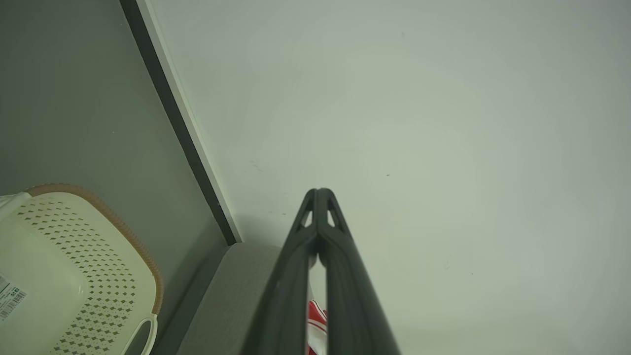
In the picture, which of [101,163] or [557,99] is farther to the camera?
[557,99]

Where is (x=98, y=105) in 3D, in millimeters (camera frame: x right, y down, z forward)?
(-446, -169, 465)

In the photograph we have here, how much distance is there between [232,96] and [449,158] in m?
0.59

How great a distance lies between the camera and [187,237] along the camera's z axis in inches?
28.72

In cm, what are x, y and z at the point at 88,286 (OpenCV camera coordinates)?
(-39.7, 17.2, 39.3)

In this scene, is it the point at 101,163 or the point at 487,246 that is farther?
the point at 487,246

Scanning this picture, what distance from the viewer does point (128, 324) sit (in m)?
0.40

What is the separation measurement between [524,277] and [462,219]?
340 mm

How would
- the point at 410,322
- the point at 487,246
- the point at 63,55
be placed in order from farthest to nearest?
the point at 410,322 → the point at 487,246 → the point at 63,55

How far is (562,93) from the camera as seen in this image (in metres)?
0.53

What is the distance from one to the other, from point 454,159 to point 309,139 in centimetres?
40.2

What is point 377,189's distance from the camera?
2.351 ft

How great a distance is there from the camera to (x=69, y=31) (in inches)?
15.92

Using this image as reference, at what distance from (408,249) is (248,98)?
66.5cm

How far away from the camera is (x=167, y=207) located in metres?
0.66

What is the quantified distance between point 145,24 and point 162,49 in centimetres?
5.7

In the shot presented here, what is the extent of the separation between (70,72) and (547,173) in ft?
3.61

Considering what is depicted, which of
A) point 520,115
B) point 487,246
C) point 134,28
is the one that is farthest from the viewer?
point 487,246

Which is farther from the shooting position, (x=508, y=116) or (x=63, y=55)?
(x=508, y=116)

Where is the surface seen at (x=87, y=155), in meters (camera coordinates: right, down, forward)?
(-0.444, -0.062, 0.442)

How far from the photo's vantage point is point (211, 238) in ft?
2.78

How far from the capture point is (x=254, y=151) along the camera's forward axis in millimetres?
657

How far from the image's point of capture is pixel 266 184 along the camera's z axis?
2.345 ft
